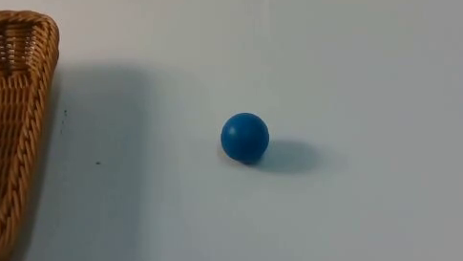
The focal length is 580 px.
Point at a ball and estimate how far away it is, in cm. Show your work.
Pixel: (244, 137)
Endpoints: (235, 159), (254, 115)
Size in the image = sqrt((254 - 235)**2 + (159 - 115)**2) = 48 px
True size ~ 4.2 cm
Depth = focal length * true size / size in the image = 580 * 4.2 / 48 = 50.8 cm
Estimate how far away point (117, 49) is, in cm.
63.1
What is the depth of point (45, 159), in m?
0.527
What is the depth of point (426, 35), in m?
0.636
